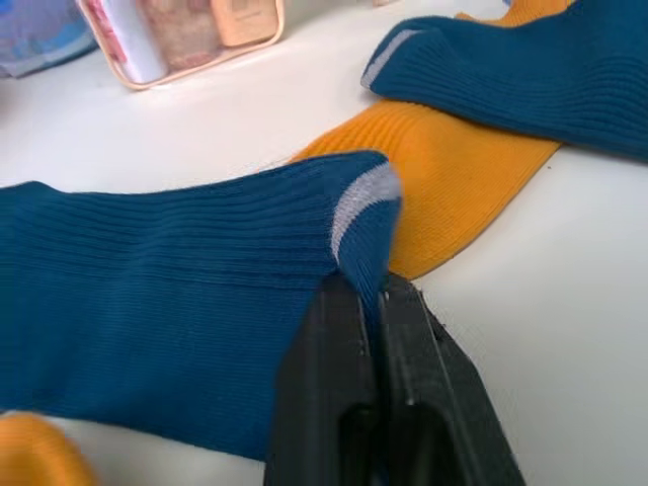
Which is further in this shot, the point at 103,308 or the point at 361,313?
the point at 103,308

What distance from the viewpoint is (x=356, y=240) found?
93 mm

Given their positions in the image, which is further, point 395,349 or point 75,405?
point 75,405

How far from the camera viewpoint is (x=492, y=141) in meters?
0.141

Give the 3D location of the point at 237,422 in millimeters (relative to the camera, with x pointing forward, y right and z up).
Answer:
(89, -19, -40)

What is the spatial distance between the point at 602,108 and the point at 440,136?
5.3cm

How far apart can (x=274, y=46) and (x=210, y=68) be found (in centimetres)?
4.8

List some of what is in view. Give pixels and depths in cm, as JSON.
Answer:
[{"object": "mustard sock", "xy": [446, 182], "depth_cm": 12.6}]

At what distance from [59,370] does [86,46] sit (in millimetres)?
330

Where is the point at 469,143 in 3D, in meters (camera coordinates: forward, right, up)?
(0.140, 0.051, 0.034)

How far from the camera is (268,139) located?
0.617 ft

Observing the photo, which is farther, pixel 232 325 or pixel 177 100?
pixel 177 100

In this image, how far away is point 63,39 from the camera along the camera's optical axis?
0.327 meters

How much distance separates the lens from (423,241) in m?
0.113

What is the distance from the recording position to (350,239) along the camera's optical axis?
0.094m

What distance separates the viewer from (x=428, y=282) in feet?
0.356

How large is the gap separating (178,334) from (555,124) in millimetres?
137

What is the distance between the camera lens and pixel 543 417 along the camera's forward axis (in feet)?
0.270
